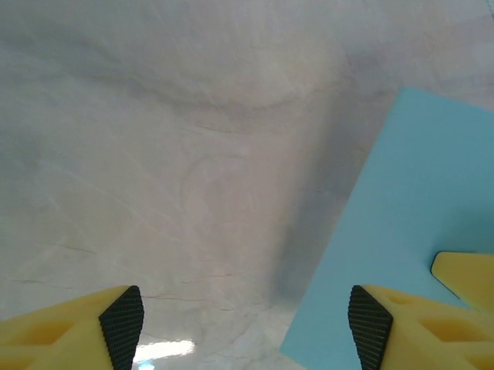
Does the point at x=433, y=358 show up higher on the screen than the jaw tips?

no

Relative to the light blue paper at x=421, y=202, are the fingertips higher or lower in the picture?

lower

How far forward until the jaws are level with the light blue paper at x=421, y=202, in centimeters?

approximately 9 cm

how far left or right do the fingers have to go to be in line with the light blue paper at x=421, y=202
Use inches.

right by 4 in

